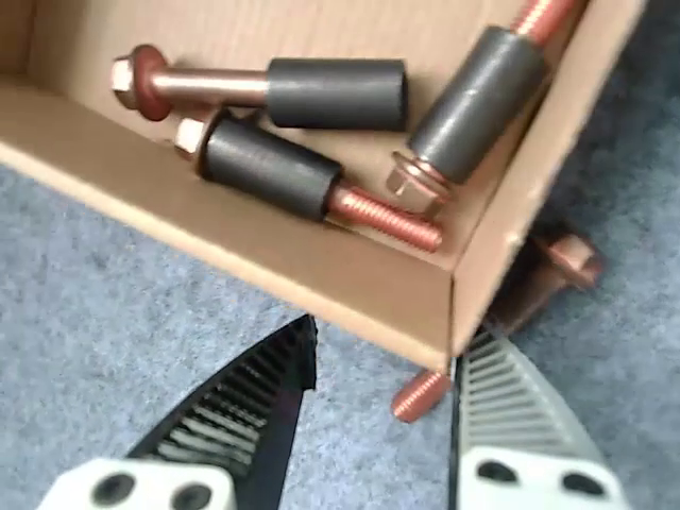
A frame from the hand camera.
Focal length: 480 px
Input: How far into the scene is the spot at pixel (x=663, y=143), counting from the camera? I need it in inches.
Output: about 4.7 inches
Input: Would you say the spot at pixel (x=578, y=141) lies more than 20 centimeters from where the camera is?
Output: no
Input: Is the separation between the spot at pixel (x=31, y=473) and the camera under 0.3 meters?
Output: yes
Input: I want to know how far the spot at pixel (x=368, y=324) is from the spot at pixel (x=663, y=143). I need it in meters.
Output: about 0.089 meters
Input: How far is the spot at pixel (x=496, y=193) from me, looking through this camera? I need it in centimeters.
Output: about 12.7 centimeters
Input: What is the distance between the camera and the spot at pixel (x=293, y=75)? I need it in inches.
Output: about 4.8 inches
